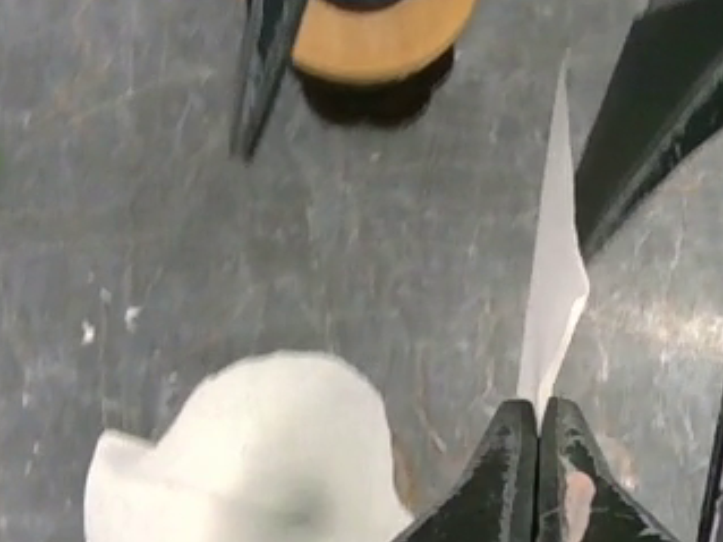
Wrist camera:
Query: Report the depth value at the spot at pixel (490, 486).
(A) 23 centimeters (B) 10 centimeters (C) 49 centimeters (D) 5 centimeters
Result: B
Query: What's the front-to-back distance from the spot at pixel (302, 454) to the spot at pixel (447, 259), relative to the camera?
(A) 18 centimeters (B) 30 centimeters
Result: A
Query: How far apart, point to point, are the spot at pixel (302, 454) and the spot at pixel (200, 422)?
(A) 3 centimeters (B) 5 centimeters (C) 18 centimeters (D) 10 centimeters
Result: B
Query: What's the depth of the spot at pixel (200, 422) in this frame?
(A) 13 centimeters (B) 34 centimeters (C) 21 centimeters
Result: B
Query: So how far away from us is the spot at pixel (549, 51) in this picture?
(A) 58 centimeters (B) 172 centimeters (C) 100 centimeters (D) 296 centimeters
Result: A
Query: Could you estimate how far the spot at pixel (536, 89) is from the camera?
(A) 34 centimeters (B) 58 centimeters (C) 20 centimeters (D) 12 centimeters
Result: B
